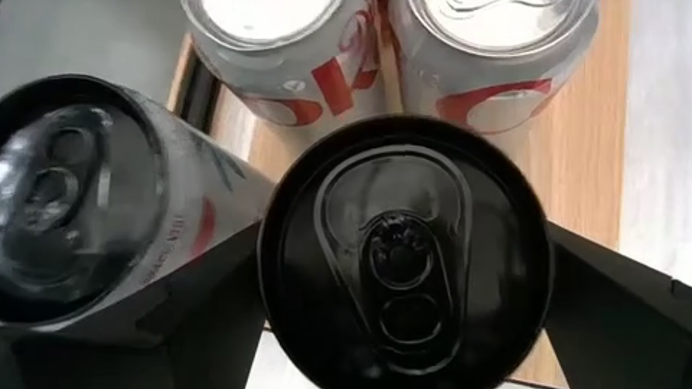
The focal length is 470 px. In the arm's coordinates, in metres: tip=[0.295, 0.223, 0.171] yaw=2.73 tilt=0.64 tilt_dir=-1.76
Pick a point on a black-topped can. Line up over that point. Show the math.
Black-topped can: pixel (407, 261)
Where the gripper would land: (394, 240)
Error right in the image ≈ 0.005 m
Error up in the image ≈ -0.006 m
Image right, in the arm's axes = (cos(yaw), sin(yaw)) = (cos(2.73), sin(2.73)) = (-0.916, 0.400)
Image up, in the arm's axes = (-sin(yaw), cos(yaw)) = (-0.400, -0.916)
Move = error right × image right + error up × image up = 0.005 × (-0.916, 0.400) + (-0.006) × (-0.400, -0.916) = (-0.002, 0.007) m
Target = tip + move = (0.295, 0.223) + (-0.002, 0.007) = (0.293, 0.230) m
Length of the move = √((-0.002)² + 0.007²) = 0.007 m
Lined up to begin with (within 0.02 m)? 0.007 < 0.02, so yes
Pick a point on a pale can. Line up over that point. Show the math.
Pale can: pixel (51, 196)
Where the gripper would land: (394, 240)
Error right in the image ≈ -0.069 m
Error up in the image ≈ 0.008 m
Image right, in the arm's axes = (cos(yaw), sin(yaw)) = (cos(2.73), sin(2.73)) = (-0.916, 0.400)
Image up, in the arm's axes = (-sin(yaw), cos(yaw)) = (-0.400, -0.916)
Move = error right × image right + error up × image up = -0.069 × (-0.916, 0.400) + 0.008 × (-0.400, -0.916) = (0.060, -0.035) m
Target = tip + move = (0.295, 0.223) + (0.060, -0.035) = (0.355, 0.188) m
Length of the move = √(0.060² + (-0.035)²) = 0.069 m
Lined up to begin with (within 0.02 m)? 0.069 ≥ 0.02, so no
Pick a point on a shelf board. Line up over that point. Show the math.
Shelf board: pixel (601, 111)
Where the gripper would land: (394, 240)
Error right in the image ≈ 0.098 m
Error up in the image ≈ 0.076 m
Image right, in the arm's axes = (cos(yaw), sin(yaw)) = (cos(2.73), sin(2.73)) = (-0.916, 0.400)
Image up, in the arm's axes = (-sin(yaw), cos(yaw)) = (-0.400, -0.916)
Move = error right × image right + error up × image up = 0.098 × (-0.916, 0.400) + 0.076 × (-0.400, -0.916) = (-0.120, -0.030) m
Target = tip + move = (0.295, 0.223) + (-0.120, -0.030) = (0.175, 0.193) m
Length of the move = √((-0.120)² + (-0.030)²) = 0.124 m
Lined up to begin with (within 0.02 m)? 0.124 ≥ 0.02, so no
